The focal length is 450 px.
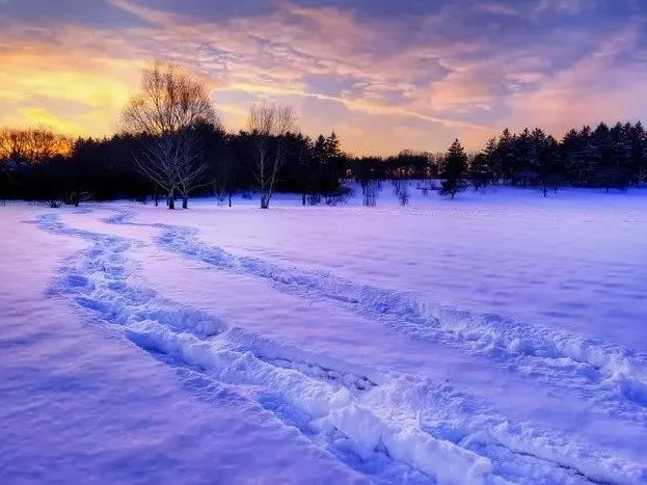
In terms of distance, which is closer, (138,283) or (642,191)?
(138,283)

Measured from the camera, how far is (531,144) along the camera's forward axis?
7609cm

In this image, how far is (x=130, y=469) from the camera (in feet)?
10.3

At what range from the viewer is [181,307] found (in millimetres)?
7082

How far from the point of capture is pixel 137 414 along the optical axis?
3.90 metres

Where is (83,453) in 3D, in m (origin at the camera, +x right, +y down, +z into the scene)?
(-1.77, 1.55, 3.33)

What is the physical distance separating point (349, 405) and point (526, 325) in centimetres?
344

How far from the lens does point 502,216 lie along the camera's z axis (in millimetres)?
32443

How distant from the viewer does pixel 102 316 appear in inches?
264

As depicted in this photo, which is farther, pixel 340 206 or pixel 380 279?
pixel 340 206

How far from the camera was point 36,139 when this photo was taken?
77270 mm

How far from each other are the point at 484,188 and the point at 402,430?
227 feet

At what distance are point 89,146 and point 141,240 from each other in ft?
195

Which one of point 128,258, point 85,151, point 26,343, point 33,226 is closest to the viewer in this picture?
point 26,343

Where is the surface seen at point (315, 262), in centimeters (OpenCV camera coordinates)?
(-20, 49, 1117)

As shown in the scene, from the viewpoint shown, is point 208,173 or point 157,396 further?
point 208,173

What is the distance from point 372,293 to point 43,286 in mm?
6085

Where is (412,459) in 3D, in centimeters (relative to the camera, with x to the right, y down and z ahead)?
(69, 167, 345)

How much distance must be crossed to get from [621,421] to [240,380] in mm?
3591

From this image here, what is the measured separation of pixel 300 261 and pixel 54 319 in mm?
5887

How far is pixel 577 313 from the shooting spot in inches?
273

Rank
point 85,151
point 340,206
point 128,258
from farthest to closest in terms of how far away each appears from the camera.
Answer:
point 85,151
point 340,206
point 128,258

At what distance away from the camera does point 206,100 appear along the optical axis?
34389mm
